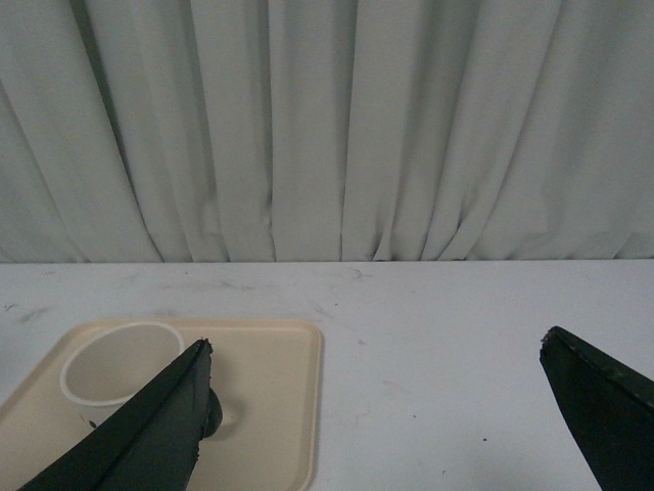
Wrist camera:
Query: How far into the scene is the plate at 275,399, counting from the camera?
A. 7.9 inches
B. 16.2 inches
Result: B. 16.2 inches
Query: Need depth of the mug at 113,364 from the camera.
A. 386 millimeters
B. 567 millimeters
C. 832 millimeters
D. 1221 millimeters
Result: A. 386 millimeters
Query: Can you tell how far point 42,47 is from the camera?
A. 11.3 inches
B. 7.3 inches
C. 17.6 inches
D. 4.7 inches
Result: C. 17.6 inches
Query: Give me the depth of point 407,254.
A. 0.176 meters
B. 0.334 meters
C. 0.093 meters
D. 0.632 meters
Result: D. 0.632 meters
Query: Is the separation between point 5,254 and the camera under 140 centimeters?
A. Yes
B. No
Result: A. Yes
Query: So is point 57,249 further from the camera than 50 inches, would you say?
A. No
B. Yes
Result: A. No
